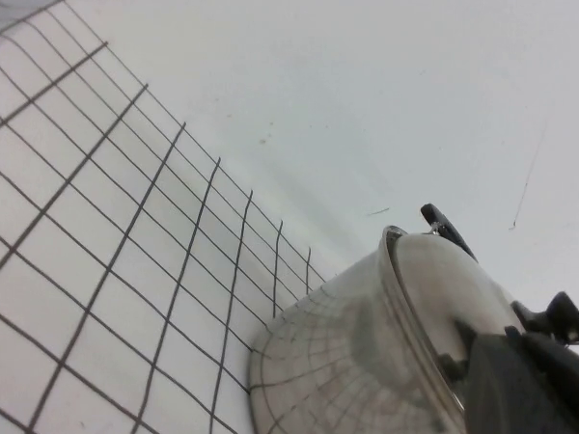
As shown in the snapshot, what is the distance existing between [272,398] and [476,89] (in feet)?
1.21

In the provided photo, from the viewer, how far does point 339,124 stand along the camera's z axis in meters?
0.58

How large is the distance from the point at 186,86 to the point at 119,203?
0.620 feet

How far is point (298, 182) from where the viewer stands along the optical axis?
1.998 feet

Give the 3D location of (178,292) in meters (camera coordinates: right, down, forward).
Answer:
(-0.073, 0.050, 0.381)

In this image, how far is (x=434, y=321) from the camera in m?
0.31

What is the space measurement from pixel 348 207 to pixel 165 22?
26.4 cm

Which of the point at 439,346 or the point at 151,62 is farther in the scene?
the point at 151,62

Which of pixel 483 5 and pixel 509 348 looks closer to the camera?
pixel 509 348

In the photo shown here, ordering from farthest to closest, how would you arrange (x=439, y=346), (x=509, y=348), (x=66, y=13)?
(x=66, y=13), (x=439, y=346), (x=509, y=348)

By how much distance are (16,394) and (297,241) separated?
1.320 ft

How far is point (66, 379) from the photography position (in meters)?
0.27

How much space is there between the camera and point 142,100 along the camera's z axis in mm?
505

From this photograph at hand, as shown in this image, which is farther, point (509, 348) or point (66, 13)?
point (66, 13)

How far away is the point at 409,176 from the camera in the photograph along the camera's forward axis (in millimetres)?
621

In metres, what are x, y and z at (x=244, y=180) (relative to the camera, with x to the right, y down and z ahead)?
(-0.045, -0.036, 0.584)

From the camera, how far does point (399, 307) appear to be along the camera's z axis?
0.32 m

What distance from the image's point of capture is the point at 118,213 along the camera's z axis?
37.8 cm

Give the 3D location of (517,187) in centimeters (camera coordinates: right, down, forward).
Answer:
(24.7, -3.2, 63.5)

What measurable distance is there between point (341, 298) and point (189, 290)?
0.344 feet

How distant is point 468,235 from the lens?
0.67m

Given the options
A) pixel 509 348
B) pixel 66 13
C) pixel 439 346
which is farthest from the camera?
pixel 66 13

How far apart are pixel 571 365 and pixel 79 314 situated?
0.836 ft
